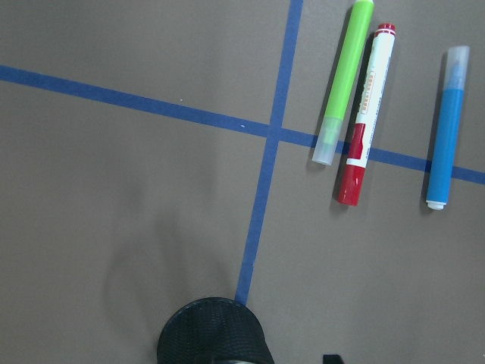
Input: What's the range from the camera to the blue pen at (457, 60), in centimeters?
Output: 28.7 centimeters
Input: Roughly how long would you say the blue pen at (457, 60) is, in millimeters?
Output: 135 millimeters
